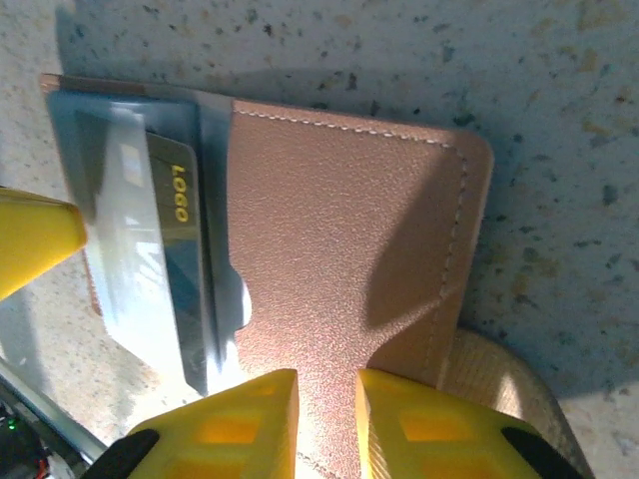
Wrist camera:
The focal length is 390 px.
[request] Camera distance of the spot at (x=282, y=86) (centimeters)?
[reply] 9.0 cm from the camera.
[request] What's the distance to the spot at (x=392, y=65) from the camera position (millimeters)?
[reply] 74 mm from the camera.
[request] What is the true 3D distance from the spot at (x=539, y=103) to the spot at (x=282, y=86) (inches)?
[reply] The distance is about 2.1 in.
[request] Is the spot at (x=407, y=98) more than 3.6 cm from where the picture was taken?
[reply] yes
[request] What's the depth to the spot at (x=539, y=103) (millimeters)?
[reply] The depth is 63 mm.
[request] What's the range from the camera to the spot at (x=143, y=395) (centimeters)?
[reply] 20.6 cm, roughly.
